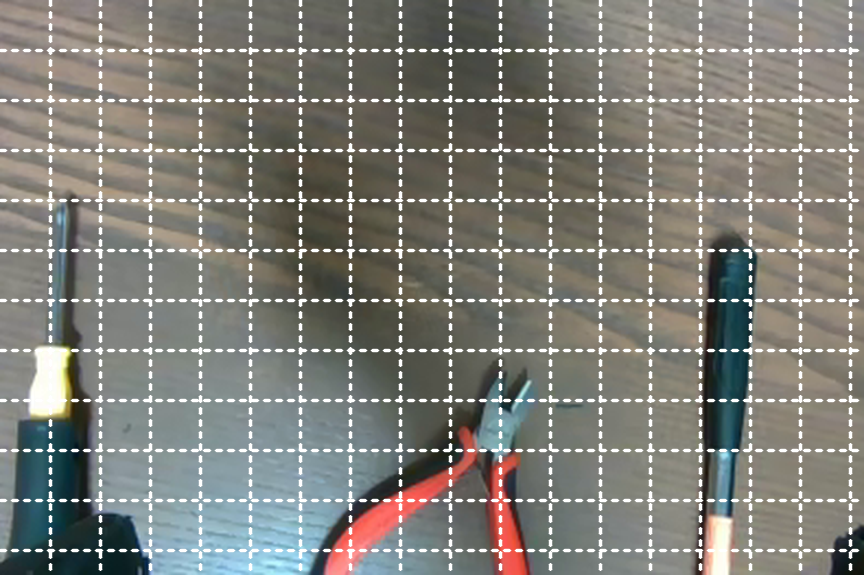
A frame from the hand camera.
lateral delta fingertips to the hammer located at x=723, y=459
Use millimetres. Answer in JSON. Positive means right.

{"right_mm": 90}

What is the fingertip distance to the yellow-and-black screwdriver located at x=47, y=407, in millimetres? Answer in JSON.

{"answer_mm": 195}

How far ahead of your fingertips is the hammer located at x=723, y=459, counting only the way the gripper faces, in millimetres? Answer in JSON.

{"answer_mm": 149}

